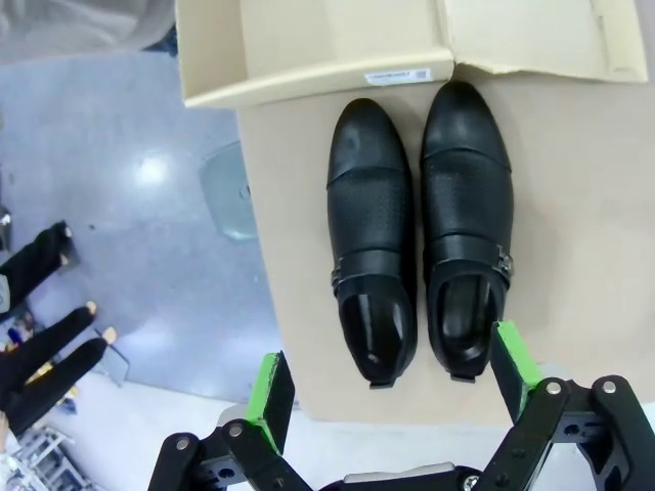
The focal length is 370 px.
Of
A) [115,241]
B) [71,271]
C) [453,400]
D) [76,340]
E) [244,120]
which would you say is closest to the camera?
[244,120]

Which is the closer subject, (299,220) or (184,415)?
(299,220)

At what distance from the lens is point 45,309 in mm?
2215

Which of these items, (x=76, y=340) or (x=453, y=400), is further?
(x=76, y=340)

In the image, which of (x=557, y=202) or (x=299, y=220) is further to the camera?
(x=299, y=220)

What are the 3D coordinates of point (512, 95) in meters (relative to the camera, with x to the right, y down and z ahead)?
(0.179, -0.153, 0.311)

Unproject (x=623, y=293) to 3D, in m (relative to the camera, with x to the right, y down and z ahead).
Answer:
(0.346, 0.049, 0.337)

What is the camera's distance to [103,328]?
2030 mm

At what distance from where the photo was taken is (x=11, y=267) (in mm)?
1458

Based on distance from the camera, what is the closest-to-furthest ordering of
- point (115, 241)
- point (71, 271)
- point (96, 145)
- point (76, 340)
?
1. point (96, 145)
2. point (115, 241)
3. point (71, 271)
4. point (76, 340)

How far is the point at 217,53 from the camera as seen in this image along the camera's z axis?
312 millimetres

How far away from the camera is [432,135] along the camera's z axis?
31.5 cm

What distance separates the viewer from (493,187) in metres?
0.304

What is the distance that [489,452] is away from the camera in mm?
1546

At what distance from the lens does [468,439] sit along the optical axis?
1.556 m

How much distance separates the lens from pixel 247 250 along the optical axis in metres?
1.513

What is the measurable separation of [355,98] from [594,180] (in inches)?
10.42

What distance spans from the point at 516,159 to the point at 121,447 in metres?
3.456

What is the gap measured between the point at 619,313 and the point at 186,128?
1523 millimetres

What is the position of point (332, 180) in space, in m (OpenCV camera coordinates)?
(0.003, -0.068, 0.353)

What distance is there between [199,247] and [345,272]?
4.546 ft

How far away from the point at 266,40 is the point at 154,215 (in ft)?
4.777

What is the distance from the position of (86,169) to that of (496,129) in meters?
1.976
